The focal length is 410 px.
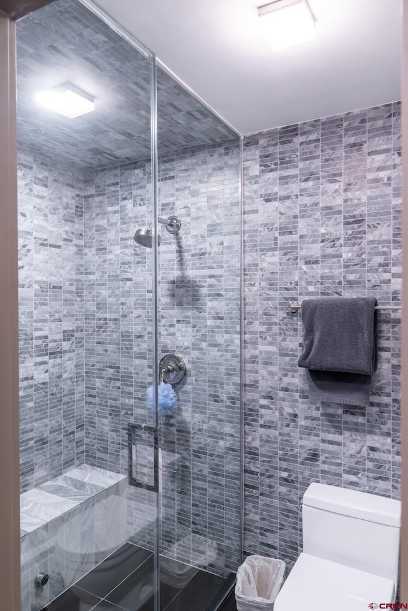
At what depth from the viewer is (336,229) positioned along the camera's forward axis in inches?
81.7

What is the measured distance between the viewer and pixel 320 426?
2.11 m

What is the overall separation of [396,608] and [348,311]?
1173mm

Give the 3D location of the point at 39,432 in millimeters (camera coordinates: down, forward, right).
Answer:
(363, 1173, -471)

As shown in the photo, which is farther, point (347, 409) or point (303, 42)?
point (347, 409)

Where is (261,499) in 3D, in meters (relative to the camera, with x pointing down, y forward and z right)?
(1.08, 2.28, 0.32)

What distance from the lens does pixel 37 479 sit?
117 centimetres

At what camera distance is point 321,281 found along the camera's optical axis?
212 centimetres

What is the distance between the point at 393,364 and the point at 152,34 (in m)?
1.71

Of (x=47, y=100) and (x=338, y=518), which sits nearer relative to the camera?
(x=47, y=100)

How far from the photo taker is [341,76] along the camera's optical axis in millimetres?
1723

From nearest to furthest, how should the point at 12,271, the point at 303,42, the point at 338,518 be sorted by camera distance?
the point at 12,271, the point at 303,42, the point at 338,518

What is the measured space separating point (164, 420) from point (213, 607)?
104 centimetres

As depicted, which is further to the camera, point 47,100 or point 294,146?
point 294,146

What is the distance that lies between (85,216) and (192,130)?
2.96 feet

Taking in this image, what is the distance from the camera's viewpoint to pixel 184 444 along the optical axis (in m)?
2.00

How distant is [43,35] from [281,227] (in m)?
1.39

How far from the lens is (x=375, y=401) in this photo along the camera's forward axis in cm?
199

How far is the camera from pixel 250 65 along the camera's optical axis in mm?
1630

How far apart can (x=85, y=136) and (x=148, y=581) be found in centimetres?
170

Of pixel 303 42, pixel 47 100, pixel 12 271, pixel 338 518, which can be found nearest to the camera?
pixel 12 271

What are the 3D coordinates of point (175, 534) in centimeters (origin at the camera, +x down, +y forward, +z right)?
(107, 192, -13)

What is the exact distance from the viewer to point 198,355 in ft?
6.89
